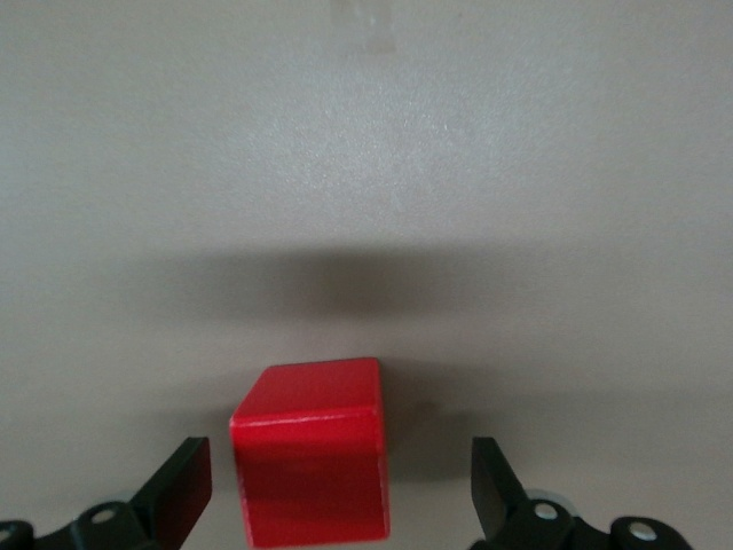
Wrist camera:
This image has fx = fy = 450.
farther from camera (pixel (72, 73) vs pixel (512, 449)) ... Pixel (512, 449).
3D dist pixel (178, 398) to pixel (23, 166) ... 10.9 centimetres.
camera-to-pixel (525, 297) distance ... 18.2 centimetres.
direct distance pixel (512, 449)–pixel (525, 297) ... 6.8 centimetres.
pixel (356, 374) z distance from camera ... 17.1 centimetres.
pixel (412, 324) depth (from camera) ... 18.3 centimetres.
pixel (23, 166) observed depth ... 17.1 centimetres.
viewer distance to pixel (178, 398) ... 18.8 centimetres.
